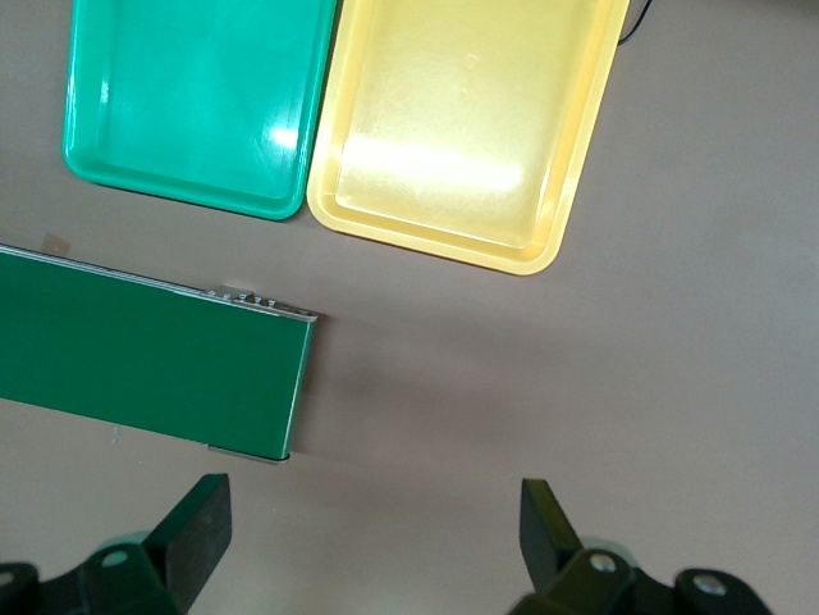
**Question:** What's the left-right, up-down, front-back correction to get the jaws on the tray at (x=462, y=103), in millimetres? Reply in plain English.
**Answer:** Shift 66 mm right, 231 mm up and 375 mm forward.

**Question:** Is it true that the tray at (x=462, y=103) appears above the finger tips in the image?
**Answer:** Yes.

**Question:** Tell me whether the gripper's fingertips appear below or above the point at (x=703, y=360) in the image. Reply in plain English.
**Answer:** In the image, the gripper's fingertips are below the point at (x=703, y=360).

